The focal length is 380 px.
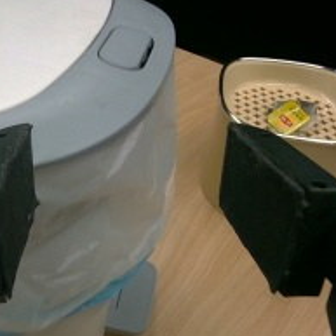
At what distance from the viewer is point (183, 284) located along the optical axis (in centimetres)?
37.1

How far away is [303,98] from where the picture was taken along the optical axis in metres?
0.437

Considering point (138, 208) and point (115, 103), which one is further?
point (138, 208)

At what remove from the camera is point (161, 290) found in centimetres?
36.2

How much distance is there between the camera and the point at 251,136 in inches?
4.11

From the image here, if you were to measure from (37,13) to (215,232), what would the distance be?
0.303 meters

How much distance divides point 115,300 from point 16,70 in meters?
0.225

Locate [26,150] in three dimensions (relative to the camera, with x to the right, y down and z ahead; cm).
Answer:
(-3.8, -0.5, 9.7)

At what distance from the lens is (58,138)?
0.129m

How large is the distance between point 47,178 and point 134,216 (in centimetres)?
6.3

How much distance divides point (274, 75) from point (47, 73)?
1.140ft

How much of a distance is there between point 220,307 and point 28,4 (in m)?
0.299

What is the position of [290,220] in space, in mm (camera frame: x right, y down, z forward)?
(25, 11, 85)

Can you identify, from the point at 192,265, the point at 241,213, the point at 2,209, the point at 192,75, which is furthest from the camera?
the point at 192,75

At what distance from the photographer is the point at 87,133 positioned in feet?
0.440

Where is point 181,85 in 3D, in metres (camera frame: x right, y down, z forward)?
(0.021, -0.135, 0.634)

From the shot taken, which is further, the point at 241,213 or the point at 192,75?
the point at 192,75

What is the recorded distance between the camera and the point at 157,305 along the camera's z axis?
0.350 m

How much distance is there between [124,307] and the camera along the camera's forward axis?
311 mm

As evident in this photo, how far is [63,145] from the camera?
0.422 ft

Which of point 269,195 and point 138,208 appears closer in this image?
point 269,195

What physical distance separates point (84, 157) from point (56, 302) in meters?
0.076

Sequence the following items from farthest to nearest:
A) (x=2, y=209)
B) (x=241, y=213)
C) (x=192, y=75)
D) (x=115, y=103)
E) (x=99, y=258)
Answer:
(x=192, y=75)
(x=99, y=258)
(x=115, y=103)
(x=241, y=213)
(x=2, y=209)
